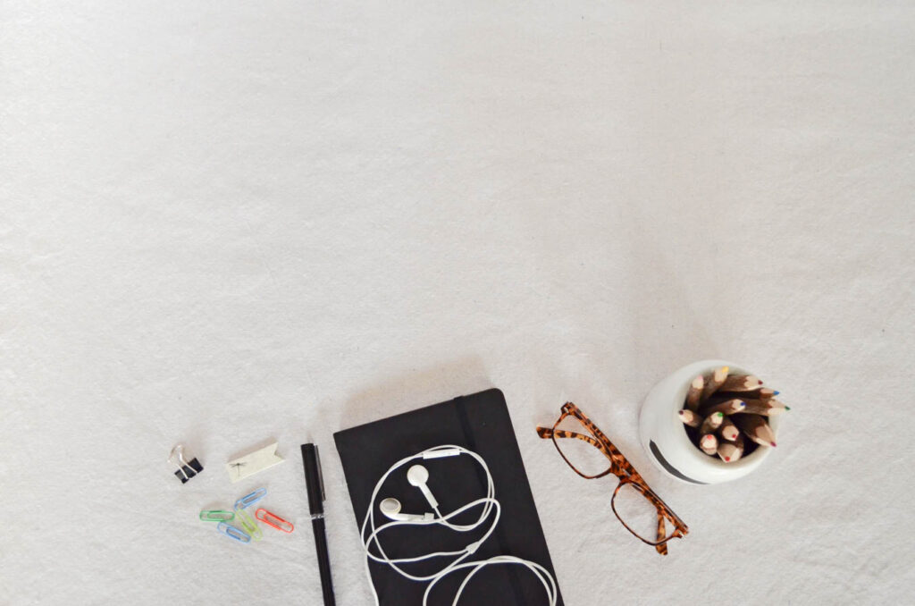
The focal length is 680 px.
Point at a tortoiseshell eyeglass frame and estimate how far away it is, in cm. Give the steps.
Location: (617, 471)
Opposite edges: (561, 415), (676, 537)
Span in pixels = sqrt((676 - 561)**2 + (537 - 415)**2) = 168 px
Physical span ~ 12.6 cm
Depth = focal length * physical span / span in pixels = 680 * 12.6 / 168 = 51.0 cm
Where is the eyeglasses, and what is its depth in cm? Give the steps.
Location: (631, 481)
Opposite edges: (559, 416), (671, 537)
Span in pixels = sqrt((671 - 559)**2 + (537 - 416)**2) = 165 px
Physical span ~ 12.5 cm
Depth = focal length * physical span / span in pixels = 680 * 12.5 / 165 = 51.5 cm
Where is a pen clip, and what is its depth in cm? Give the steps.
Location: (319, 471)
Opposite edges: (315, 444), (323, 501)
Span in pixels = sqrt((323 - 315)**2 + (501 - 444)**2) = 58 px
Physical span ~ 4.5 cm
Depth = focal length * physical span / span in pixels = 680 * 4.5 / 58 = 52.8 cm
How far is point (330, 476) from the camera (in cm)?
52.3
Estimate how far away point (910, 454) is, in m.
0.530
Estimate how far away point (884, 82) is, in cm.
59.6
